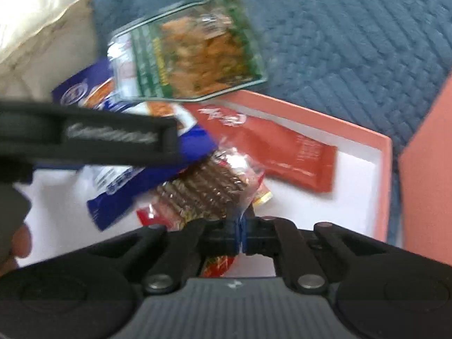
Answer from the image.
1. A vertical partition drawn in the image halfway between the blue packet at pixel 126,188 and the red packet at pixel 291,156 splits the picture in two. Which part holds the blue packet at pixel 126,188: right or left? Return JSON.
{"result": "left"}
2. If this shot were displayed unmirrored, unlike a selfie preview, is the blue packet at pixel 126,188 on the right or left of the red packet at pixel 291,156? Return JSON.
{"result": "left"}
